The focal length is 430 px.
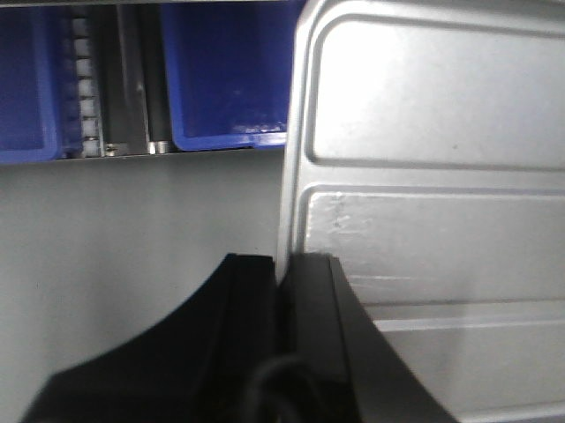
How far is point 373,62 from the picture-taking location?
0.130 meters

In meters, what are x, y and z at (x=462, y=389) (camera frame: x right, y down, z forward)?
(0.069, 0.072, 0.159)

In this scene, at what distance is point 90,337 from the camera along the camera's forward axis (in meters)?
0.915

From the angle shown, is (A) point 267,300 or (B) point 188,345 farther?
(A) point 267,300

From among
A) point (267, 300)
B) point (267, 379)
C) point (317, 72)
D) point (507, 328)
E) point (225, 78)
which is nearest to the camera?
point (267, 379)

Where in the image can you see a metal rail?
[124, 78]

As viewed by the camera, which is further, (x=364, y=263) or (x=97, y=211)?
(x=97, y=211)

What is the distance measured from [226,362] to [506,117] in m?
0.119

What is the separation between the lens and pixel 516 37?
138 mm

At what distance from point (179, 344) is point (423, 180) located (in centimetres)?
9.6

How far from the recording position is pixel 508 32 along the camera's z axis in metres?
0.137

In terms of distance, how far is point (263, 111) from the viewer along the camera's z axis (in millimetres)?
858

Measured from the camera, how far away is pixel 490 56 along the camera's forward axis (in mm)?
137

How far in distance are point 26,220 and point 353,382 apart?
0.989 meters

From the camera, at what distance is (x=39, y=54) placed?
0.702 metres

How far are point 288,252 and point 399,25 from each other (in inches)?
2.95

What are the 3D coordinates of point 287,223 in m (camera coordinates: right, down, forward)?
(0.004, 0.009, 0.126)

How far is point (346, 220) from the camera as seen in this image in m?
0.135
